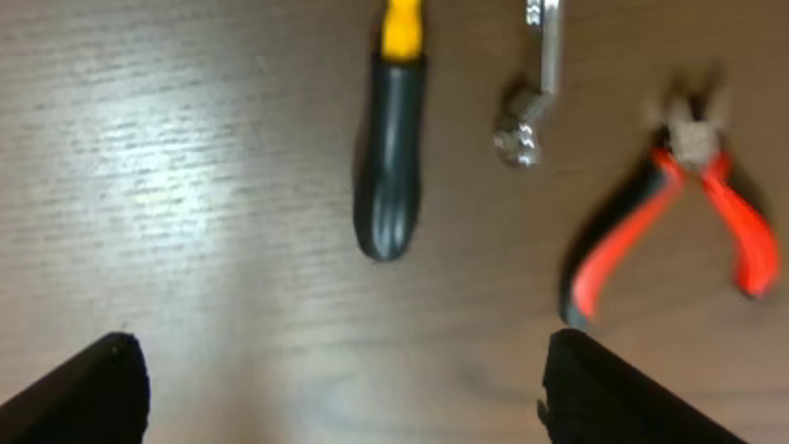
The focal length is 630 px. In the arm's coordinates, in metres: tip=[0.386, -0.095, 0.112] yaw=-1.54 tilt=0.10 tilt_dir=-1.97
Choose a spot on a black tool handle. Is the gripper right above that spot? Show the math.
Black tool handle: at (388, 177)
Spot straight below the gripper: (301, 85)
Offset right in the picture ≈ 0.027 m
Offset up in the picture ≈ -0.026 m
Picture right, in the arm's axes = (cos(yaw), sin(yaw)) = (cos(-1.54), sin(-1.54)) = (0.031, -1.000)
Picture up, in the arm's axes = (-sin(yaw), cos(yaw)) = (1.000, 0.031)
Move = offset right * picture right + offset up * picture up = 0.027 * (0.031, -1.000) + (-0.026) * (1.000, 0.031) = (-0.025, -0.028) m
New position = tip + move = (0.386, -0.095) + (-0.025, -0.028) = (0.361, -0.123) m
Length of the move = sqrt((-0.025)^2 + (-0.028)^2) = 0.038 m
Lined up (within 0.02 m)? 0.038 >= 0.02, so no
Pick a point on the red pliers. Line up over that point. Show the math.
Red pliers: at (688, 152)
Spot straight below the gripper: (301, 85)
Offset right in the picture ≈ 0.134 m
Offset up in the picture ≈ -0.023 m
Picture right, in the arm's axes = (cos(yaw), sin(yaw)) = (cos(-1.54), sin(-1.54)) = (0.031, -1.000)
Picture up, in the arm's axes = (-sin(yaw), cos(yaw)) = (1.000, 0.031)
Move = offset right * picture right + offset up * picture up = 0.134 * (0.031, -1.000) + (-0.023) * (1.000, 0.031) = (-0.019, -0.135) m
New position = tip + move = (0.386, -0.095) + (-0.019, -0.135) = (0.367, -0.230) m
Length of the move = sqrt((-0.019)^2 + (-0.135)^2) = 0.136 m
Lined up to begin with (within 0.02 m)? 0.136 >= 0.02, so no
